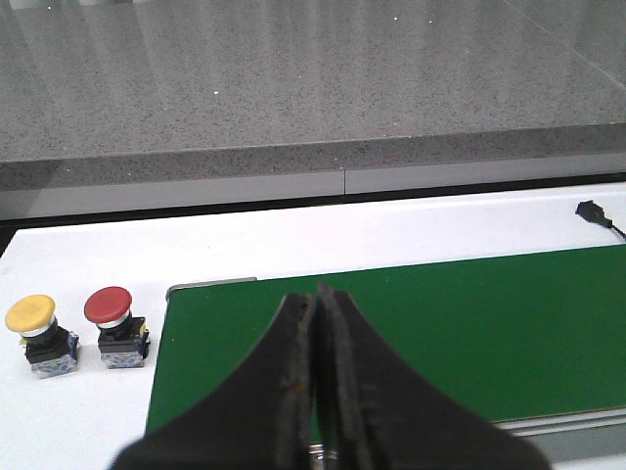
> If objects are stored in an array ordered by image column, with index 0 at the left, which gets index 0: the red button at (x=108, y=305) or the green conveyor belt at (x=518, y=335)?
a: the green conveyor belt
b: the red button
b: the red button
> Turn this photo 90° to the right: does the green conveyor belt at (x=518, y=335) end up above or below the yellow button at (x=31, y=313)?
a: above
b: below
b: below
> If someone blew on the red button at (x=108, y=305) from the side facing the middle of the photo, which way would it drift in the image, left or right?
a: left
b: right
a: left
> If the yellow button at (x=31, y=313) were pushed sideways toward the image's nearest edge, would it go left or right?
a: left
b: right
a: left
